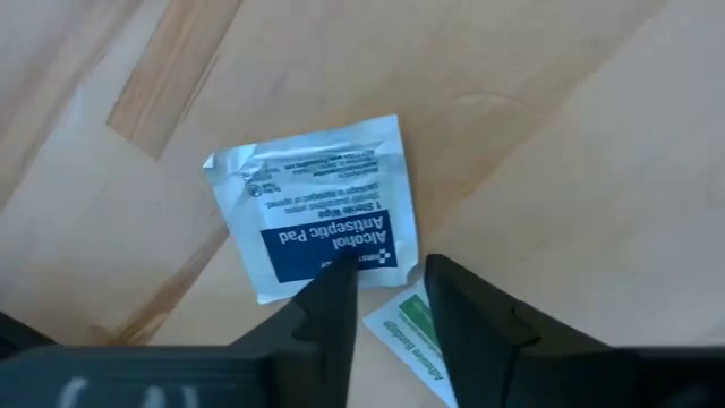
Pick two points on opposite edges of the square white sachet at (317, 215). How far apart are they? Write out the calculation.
Actual span ≈ 5.3 cm
Endpoints: (232, 233), (411, 197)
Apparent span = sqrt((411 - 232)^2 + (233 - 197)^2) = 183 px
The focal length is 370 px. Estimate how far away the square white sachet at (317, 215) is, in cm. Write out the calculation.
Distance from the camera = focal length * actual span / apparent span = 370 * 5.3 / 183 = 10.7 cm
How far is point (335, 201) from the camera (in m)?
0.101
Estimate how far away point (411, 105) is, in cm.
9.1
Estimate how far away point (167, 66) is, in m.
0.090
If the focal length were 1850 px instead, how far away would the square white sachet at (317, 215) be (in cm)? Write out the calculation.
Distance from the camera = focal length * actual span / apparent span = 1850 * 5.3 / 183 = 53.6 cm
